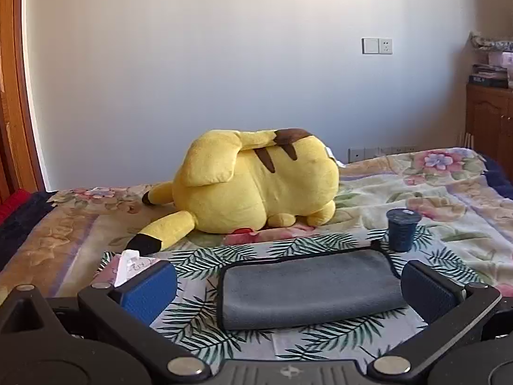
### Which of the yellow plush toy or the dark blue cup could be slid left, as the camera sees it, without getting any closer to the other?
[A] the yellow plush toy
[B] the dark blue cup
A

### With x increasing rightward in the image, would sorting the list [the dark blue cup, the yellow plush toy] by descending x leave it unchanged?
[A] no
[B] yes
B

